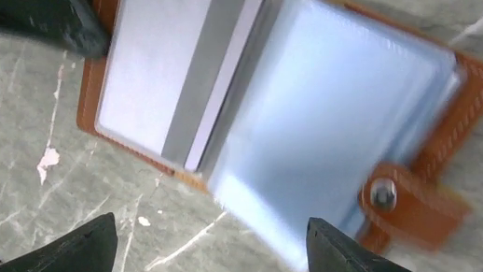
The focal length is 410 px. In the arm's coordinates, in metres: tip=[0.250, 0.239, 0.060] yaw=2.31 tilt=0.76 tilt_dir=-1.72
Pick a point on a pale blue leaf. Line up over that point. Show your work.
Pale blue leaf: pixel (335, 110)
Spot straight below the gripper: (248, 199)
Gap right in the picture: about 0.034 m
Gap up in the picture: about 0.041 m
Picture right, in the arm's axes = (cos(yaw), sin(yaw)) = (cos(2.31), sin(2.31)) = (-0.674, 0.739)
Picture up, in the arm's axes = (-sin(yaw), cos(yaw)) = (-0.739, -0.674)
Move = gap right * picture right + gap up * picture up = 0.034 * (-0.674, 0.739) + 0.041 * (-0.739, -0.674) = (-0.053, -0.003) m
Goal = tip + move = (0.250, 0.239) + (-0.053, -0.003) = (0.197, 0.236) m
Distance to move = sqrt((-0.053)^2 + (-0.003)^2) = 0.053 m
Lined up to begin with (within 0.02 m)? 0.053 >= 0.02, so no
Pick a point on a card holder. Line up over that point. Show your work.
Card holder: pixel (476, 84)
Spot straight below the gripper: (248, 199)
Gap right in the picture: about 0.078 m
Gap up in the picture: about 0.051 m
Picture right, in the arm's axes = (cos(yaw), sin(yaw)) = (cos(2.31), sin(2.31)) = (-0.674, 0.739)
Picture up, in the arm's axes = (-sin(yaw), cos(yaw)) = (-0.739, -0.674)
Move = gap right * picture right + gap up * picture up = 0.078 * (-0.674, 0.739) + 0.051 * (-0.739, -0.674) = (-0.090, 0.023) m
Goal = tip + move = (0.250, 0.239) + (-0.090, 0.023) = (0.160, 0.262) m
Distance to move = sqrt((-0.090)^2 + 0.023^2) = 0.093 m
Lined up to begin with (within 0.02 m)? 0.093 >= 0.02, so no
